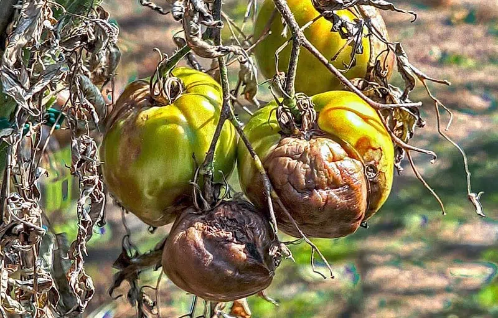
**Can you tell how far the rotting brown tomato near <321, 165> is from the camera, in centimetres?**
roughly 49.4 cm

**Please give distance of the unripe green tomato near <164, 145> from the rotting brown tomato near <321, 165>. In centimetres, please.**
roughly 8.1 cm

**How much jaw opening does the rotting brown tomato near <321, 165> require, in centimetres?**
roughly 7.3 cm

**Estimate how far from the lens the unripe green tomato near <164, 145> is. In centimetres, please.**
roughly 52.3 cm

